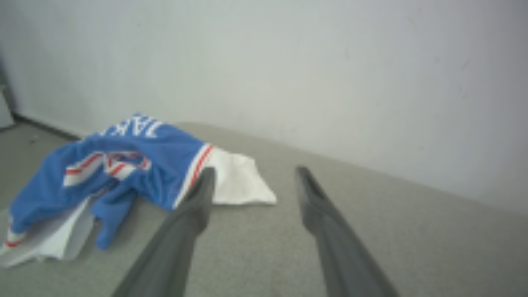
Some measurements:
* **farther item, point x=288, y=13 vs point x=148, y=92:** Point x=148, y=92
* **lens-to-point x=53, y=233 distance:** 20.0 centimetres
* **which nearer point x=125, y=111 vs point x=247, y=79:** Point x=247, y=79
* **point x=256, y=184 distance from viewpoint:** 32.0 centimetres
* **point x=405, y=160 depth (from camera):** 57.5 centimetres
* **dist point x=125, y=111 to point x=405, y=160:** 104.7 centimetres
